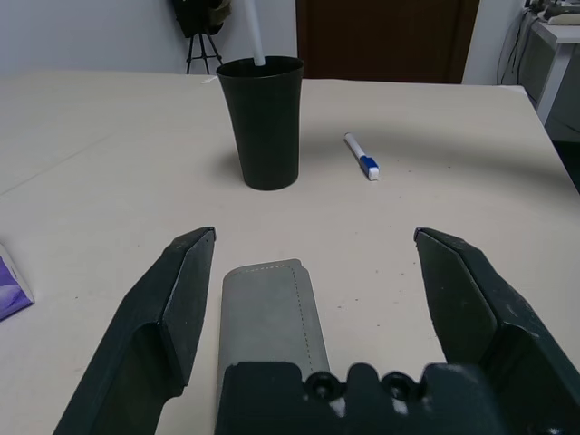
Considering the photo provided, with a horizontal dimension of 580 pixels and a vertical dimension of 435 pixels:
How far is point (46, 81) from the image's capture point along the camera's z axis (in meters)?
0.867

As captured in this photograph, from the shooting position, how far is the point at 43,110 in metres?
0.656

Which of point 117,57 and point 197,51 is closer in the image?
point 117,57

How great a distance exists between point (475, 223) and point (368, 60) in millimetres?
2119

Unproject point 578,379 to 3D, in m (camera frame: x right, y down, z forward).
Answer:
(0.054, 0.030, 0.066)

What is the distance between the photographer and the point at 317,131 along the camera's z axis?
0.493 m

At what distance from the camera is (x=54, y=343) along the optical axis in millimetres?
232

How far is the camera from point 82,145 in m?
0.505

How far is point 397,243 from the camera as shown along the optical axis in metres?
0.292

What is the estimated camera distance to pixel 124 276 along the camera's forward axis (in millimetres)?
279

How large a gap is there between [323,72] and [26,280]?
228.7cm

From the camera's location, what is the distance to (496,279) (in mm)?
90

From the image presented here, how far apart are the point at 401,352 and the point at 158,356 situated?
168 millimetres

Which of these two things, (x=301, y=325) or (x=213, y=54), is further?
(x=213, y=54)

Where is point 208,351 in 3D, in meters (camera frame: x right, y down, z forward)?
(-0.050, 0.082, 0.219)

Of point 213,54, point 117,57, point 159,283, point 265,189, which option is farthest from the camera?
point 213,54

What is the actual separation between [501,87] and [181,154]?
539 millimetres

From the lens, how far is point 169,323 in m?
0.081

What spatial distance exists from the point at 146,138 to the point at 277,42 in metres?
2.046

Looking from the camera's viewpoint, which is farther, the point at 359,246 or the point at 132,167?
the point at 132,167

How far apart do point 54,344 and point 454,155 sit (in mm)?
419

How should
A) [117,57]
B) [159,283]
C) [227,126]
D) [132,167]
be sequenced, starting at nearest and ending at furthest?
1. [159,283]
2. [132,167]
3. [227,126]
4. [117,57]

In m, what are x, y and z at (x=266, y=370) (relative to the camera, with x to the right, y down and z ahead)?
(-0.004, 0.027, 0.063)
